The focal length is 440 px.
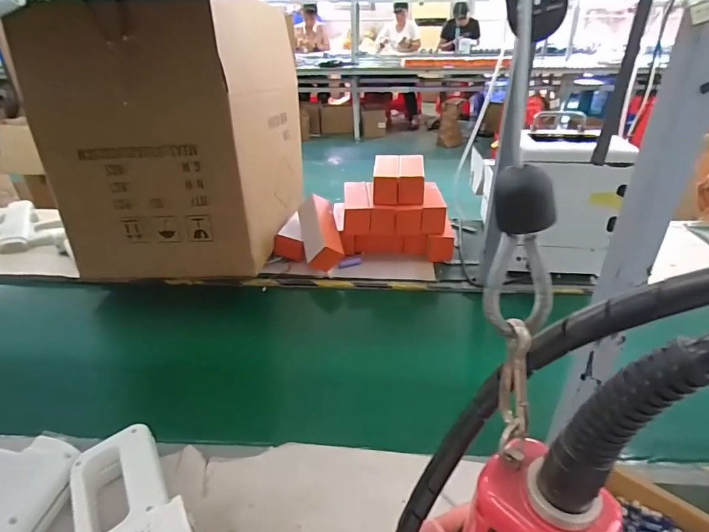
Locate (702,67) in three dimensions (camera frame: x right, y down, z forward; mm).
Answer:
(249, -143, 311)

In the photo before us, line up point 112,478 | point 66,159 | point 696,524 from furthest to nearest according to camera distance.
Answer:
point 66,159, point 112,478, point 696,524

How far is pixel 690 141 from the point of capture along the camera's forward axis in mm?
334

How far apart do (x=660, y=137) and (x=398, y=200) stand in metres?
0.658

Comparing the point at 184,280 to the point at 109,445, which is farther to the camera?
the point at 184,280

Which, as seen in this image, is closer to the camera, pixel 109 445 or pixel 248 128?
pixel 109 445

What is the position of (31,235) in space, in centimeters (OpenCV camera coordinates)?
(-92.0, -8.7, 126.2)

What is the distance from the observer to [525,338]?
0.397 ft

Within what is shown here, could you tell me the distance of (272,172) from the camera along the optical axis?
1025 millimetres

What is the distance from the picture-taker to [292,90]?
4.170 ft

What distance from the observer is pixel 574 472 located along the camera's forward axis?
4.89 inches

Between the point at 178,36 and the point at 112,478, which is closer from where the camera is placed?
the point at 112,478

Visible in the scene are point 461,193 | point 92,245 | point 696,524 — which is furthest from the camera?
point 461,193

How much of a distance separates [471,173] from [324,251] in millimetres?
665

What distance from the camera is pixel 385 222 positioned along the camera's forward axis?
3.281 ft

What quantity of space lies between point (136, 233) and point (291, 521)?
652 mm

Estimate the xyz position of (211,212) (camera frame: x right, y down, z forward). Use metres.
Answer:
(-0.277, -0.104, 0.855)

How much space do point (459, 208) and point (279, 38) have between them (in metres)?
0.734

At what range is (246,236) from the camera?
2.850 ft

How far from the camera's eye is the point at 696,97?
32.1 cm

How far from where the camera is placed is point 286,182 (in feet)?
3.824

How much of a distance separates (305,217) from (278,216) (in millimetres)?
96

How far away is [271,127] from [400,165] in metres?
0.314
